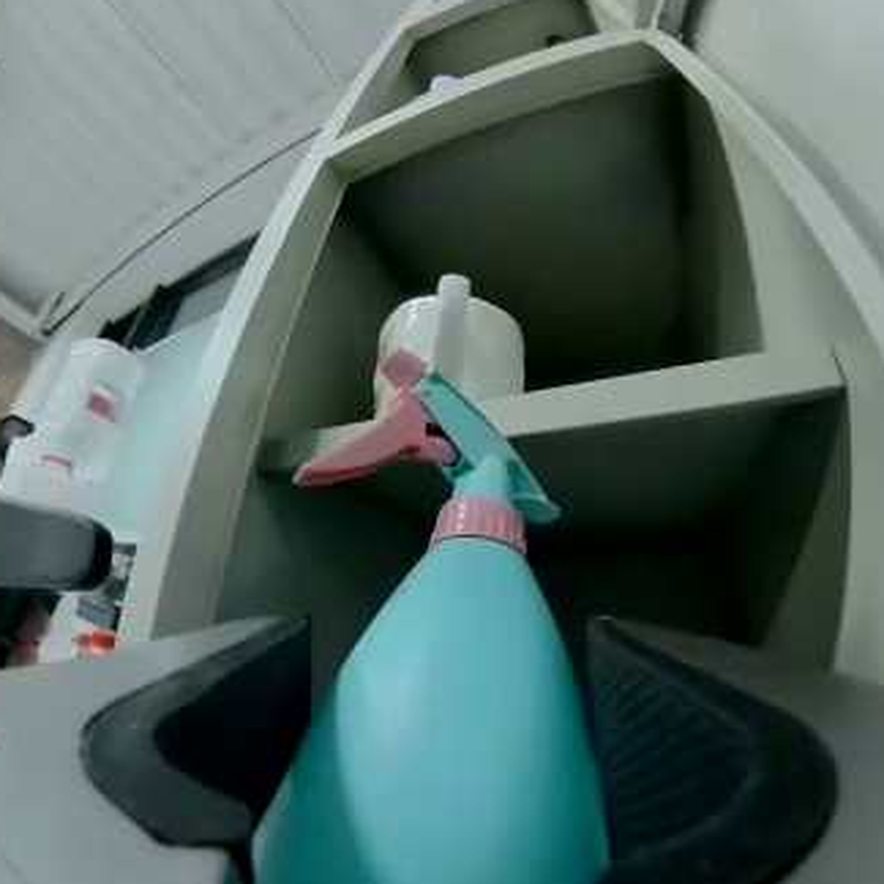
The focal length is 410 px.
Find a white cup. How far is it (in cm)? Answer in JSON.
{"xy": [457, 334], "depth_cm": 19.5}
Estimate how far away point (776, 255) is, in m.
0.163
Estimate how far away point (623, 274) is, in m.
0.392
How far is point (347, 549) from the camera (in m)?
0.280
